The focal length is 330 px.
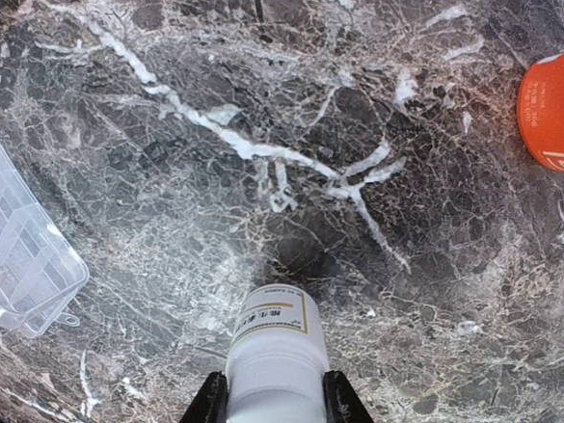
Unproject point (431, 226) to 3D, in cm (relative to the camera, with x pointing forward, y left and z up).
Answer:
(13.4, -6.5, -0.6)

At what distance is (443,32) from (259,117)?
8.8cm

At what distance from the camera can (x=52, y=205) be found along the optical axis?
0.14 metres

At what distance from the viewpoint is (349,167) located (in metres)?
0.13

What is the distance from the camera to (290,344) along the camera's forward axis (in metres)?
0.09

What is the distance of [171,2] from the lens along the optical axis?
0.12 m

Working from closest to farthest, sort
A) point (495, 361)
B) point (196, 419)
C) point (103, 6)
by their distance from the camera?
point (196, 419), point (103, 6), point (495, 361)

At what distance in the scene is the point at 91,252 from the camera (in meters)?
0.15

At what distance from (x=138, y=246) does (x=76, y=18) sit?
118 millimetres

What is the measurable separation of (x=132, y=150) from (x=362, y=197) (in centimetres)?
10.2

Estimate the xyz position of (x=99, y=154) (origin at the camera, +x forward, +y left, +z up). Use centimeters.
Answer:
(13.6, 8.4, 2.7)

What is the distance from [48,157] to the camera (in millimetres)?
137

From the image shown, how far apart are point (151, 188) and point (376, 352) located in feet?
0.43

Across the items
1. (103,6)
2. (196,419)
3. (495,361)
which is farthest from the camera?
(495,361)

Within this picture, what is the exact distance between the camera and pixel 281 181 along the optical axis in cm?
13.4

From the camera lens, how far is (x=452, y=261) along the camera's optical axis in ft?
0.45

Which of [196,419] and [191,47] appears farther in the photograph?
[191,47]

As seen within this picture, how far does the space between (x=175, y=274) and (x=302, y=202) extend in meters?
0.07

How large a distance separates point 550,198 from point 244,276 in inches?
6.13

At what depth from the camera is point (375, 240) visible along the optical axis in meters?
0.14

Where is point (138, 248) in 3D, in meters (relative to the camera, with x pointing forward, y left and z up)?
(0.145, 0.068, -0.017)

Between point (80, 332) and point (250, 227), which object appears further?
point (80, 332)
